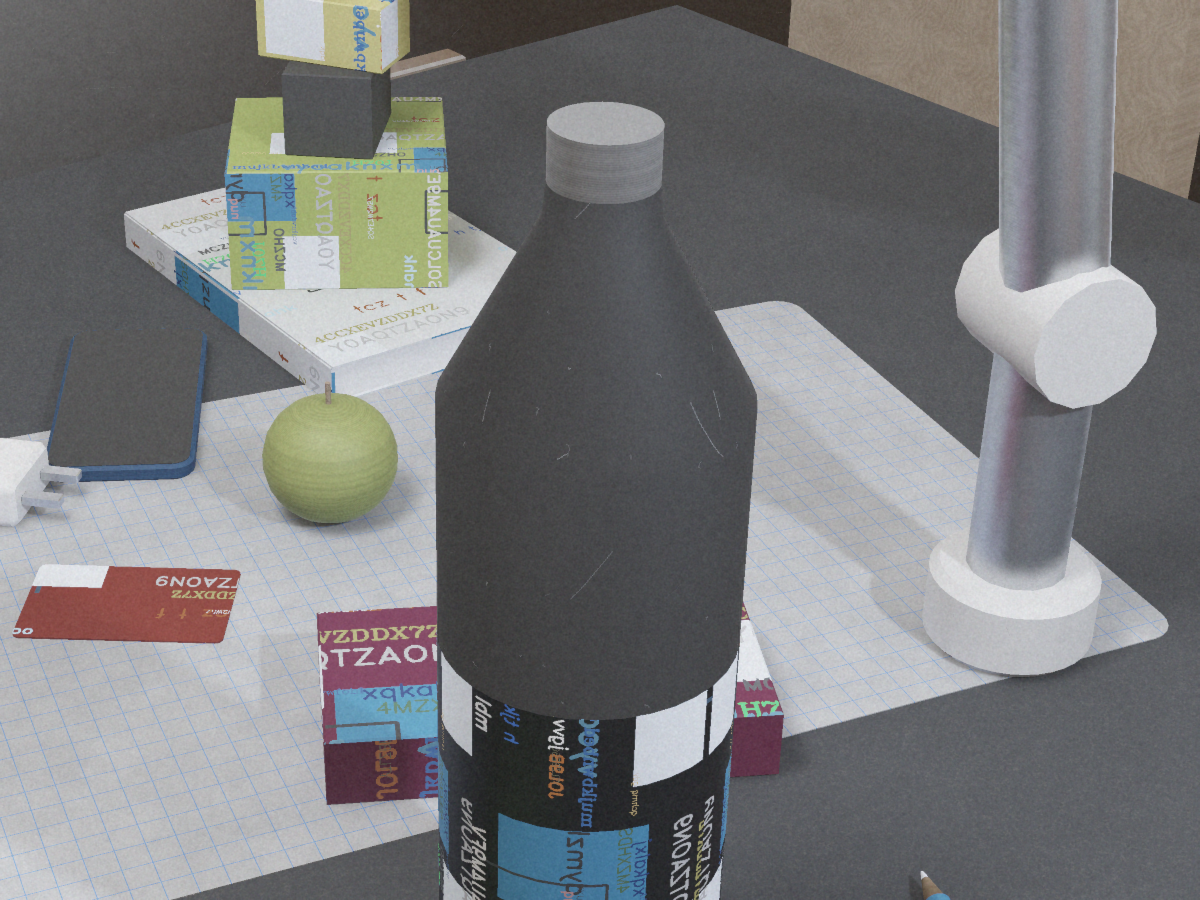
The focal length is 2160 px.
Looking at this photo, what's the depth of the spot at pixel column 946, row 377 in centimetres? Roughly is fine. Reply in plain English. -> Its depth is about 110 cm.
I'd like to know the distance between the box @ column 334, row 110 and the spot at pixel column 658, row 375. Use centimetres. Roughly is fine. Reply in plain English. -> Approximately 58 cm.
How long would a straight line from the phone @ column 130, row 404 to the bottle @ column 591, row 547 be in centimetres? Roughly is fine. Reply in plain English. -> 52 cm or so.
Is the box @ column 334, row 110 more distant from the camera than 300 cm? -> No.
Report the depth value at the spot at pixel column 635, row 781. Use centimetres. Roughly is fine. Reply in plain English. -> The depth is 60 cm.
